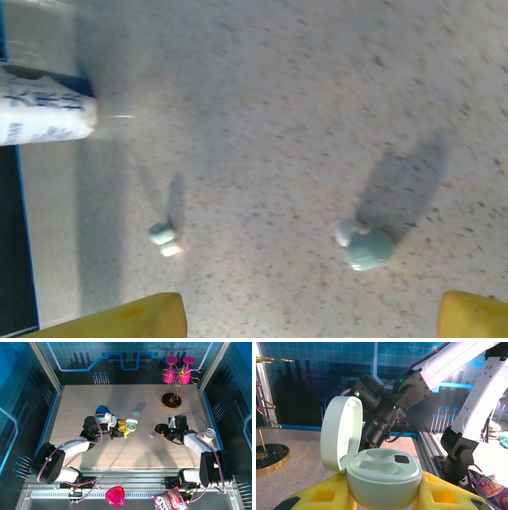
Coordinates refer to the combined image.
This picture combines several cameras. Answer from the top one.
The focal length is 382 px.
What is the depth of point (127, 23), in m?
0.317
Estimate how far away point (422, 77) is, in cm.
14.4
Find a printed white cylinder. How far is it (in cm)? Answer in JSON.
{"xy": [42, 118], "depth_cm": 33.8}
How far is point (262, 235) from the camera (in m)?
0.216
